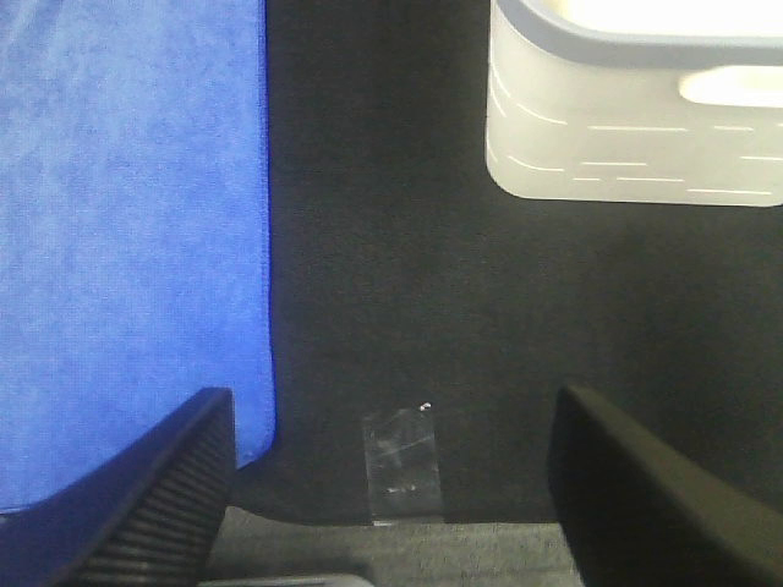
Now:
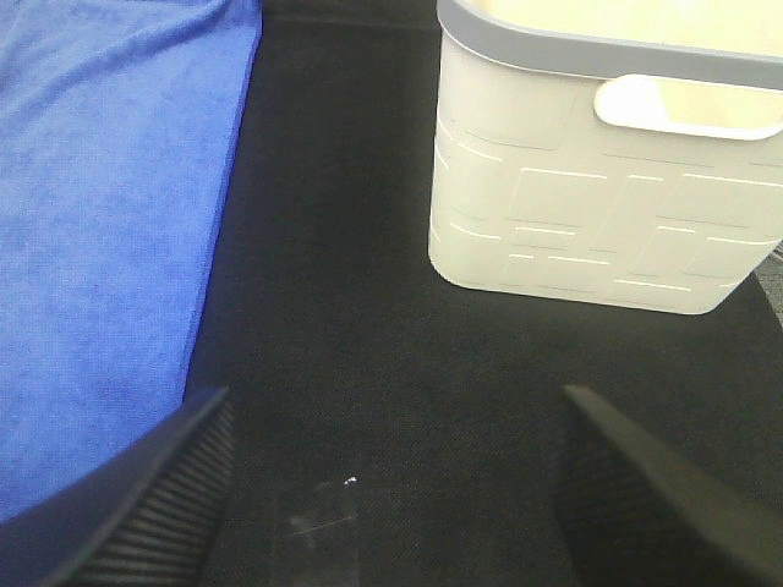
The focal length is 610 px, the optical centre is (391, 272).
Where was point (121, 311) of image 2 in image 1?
[195, 256]
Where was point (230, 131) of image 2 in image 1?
[256, 18]
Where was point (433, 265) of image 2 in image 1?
[492, 177]
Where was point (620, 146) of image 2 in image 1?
[703, 110]
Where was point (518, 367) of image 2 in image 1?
[579, 281]
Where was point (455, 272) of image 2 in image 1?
[515, 189]
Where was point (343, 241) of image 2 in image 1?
[394, 152]
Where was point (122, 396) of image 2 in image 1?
[217, 343]
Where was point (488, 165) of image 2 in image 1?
[550, 126]
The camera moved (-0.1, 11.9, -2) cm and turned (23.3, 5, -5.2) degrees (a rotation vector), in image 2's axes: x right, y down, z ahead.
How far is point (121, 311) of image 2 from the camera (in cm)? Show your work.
In image 1: (195, 256)
Lens distortion: small
Corrected for the turn = (195, 256) rotated by (-23.3, -5, 5.2) degrees = (108, 497)
Disparity in y = 497 − 311 = 186 px
Pixels from centre = 497 − 272 = 225 px
Depth = (focal length × move down − pixels from centre × move ahead) ÷ disparity = (610 × 11.9 − 225 × (-2)) ÷ 186 = (7259 − (-450)) ÷ 186 = 7709 ÷ 186 = 41.4 cm
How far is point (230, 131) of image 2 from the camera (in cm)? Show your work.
In image 1: (256, 18)
Lens distortion: small
Corrected for the turn = (256, 18) rotated by (-23.3, -5, 5.2) degrees = (223, 264)
Disparity in y = 264 − 131 = 133 px
Pixels from centre = 264 − 272 = -8 px
Depth = (focal length × move down − pixels from centre × move ahead) ÷ disparity = (610 × 11.9 − (-8) × (-2)) ÷ 133 = (7259 − 16) ÷ 133 = 7243 ÷ 133 = 54.5 cm
